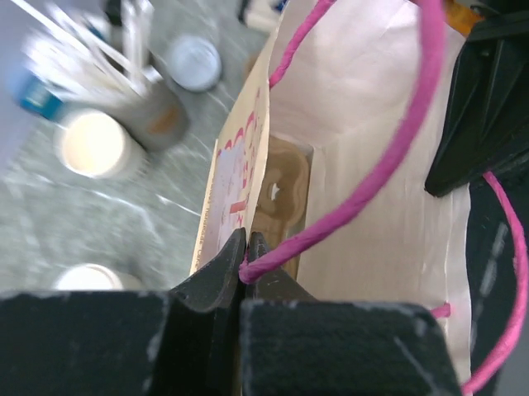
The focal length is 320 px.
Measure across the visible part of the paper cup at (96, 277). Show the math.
Physical span ≈ 10.6 cm
Edge pixels: (59, 277), (134, 277)
Span in pixels = 134 − 59 = 75 px
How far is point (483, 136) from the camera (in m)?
0.152
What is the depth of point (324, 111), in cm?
32.0
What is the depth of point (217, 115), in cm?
57.7
